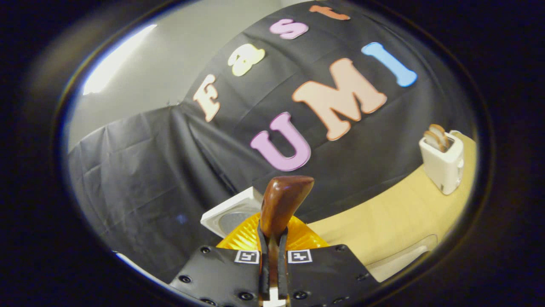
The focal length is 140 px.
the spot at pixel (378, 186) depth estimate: 48.4 centimetres.
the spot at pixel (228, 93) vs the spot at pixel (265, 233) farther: The spot at pixel (228, 93).
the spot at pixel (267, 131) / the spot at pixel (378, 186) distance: 63.8 centimetres.
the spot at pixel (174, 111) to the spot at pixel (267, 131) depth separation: 27.3 centimetres.
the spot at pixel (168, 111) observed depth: 91.0 centimetres.
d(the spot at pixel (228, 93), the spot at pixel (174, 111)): 68.0 centimetres.
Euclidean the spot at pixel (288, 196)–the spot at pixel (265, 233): 4.6 centimetres.
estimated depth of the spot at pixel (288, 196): 7.8 centimetres.
